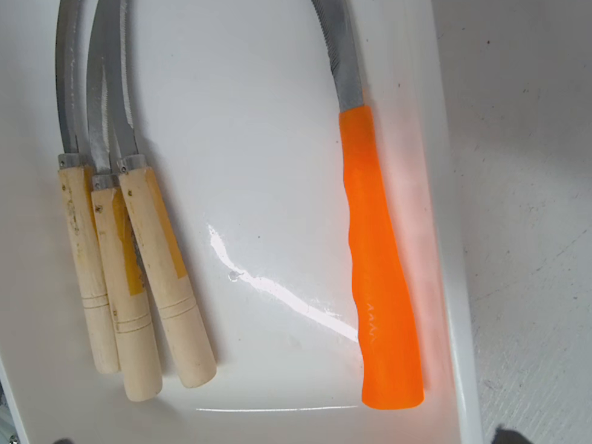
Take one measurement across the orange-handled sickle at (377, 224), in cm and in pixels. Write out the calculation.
Real size ≈ 13.7 cm
Edge pixels: (367, 106), (394, 409)
Size in pixels = √((394 - 367)² + (409 - 106)²) = 304 px
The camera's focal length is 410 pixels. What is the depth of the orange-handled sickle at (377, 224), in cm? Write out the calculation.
Depth = focal length · real size / size in pixels = 410 · 13.7 / 304 = 18.5 cm
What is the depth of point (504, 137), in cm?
17.9
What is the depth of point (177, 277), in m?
0.235
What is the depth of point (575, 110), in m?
0.169
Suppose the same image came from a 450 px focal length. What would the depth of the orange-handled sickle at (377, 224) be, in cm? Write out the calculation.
Depth = focal length · real size / size in pixels = 450 · 13.7 / 304 = 20.3 cm
